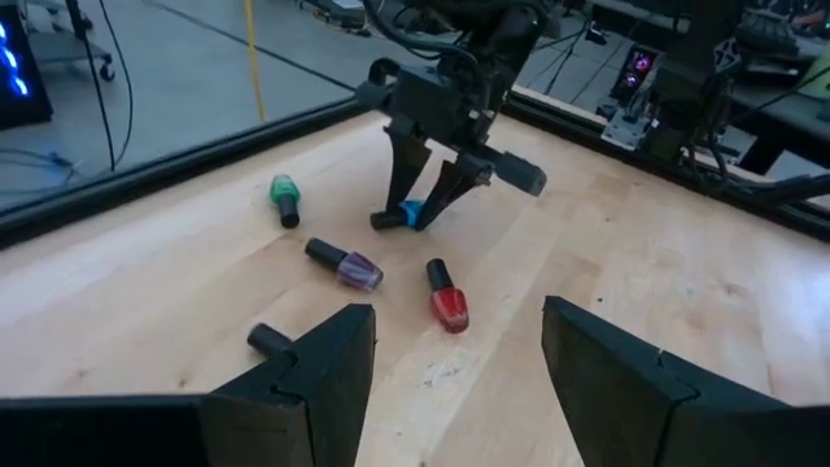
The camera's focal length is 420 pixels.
Please estimate the fingertips' distance from the dark cap at x=320, y=252. (in metres)
Something like 0.219 m.
